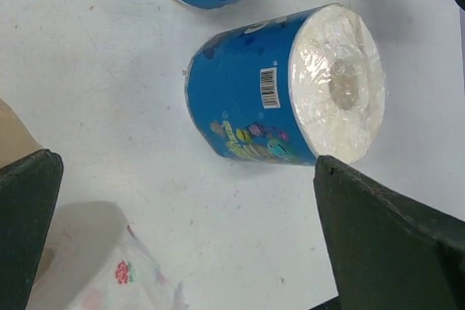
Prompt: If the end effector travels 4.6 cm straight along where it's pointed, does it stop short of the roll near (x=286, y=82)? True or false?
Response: true

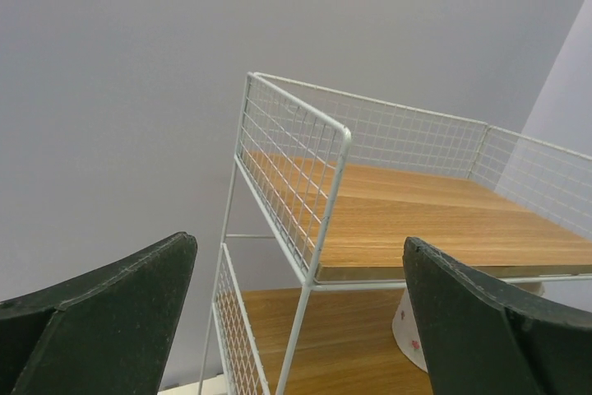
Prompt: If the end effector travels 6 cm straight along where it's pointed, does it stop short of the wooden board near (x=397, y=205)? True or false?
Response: true

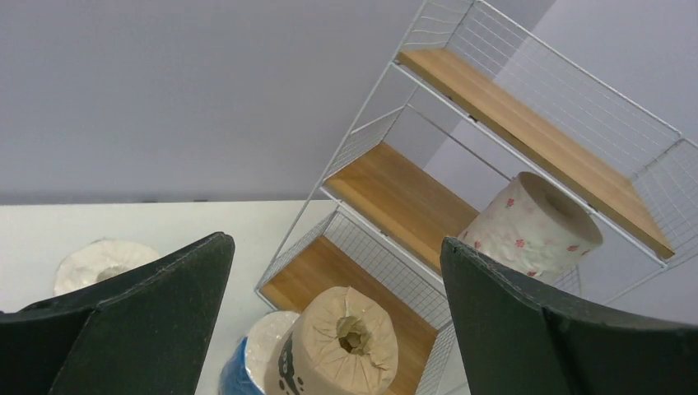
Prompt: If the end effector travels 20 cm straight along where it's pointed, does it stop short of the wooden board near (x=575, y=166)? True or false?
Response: false

